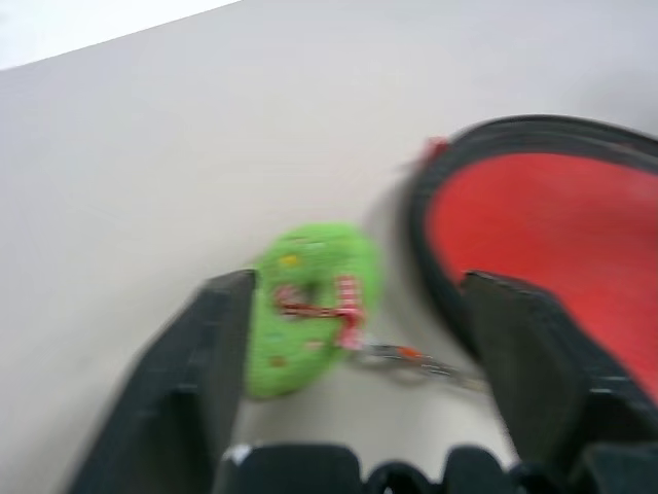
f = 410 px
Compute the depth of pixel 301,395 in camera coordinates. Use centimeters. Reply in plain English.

The distance from the camera to pixel 301,395 is 15.1 centimeters.

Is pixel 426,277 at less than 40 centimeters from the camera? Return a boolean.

true

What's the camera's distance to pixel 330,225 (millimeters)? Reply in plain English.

The range from the camera to pixel 330,225 is 179 millimeters.

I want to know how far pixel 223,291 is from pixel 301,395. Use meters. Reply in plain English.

Measured in 3D, the distance from pixel 223,291 to pixel 301,395 is 0.083 meters.

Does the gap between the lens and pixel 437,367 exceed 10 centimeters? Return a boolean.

true

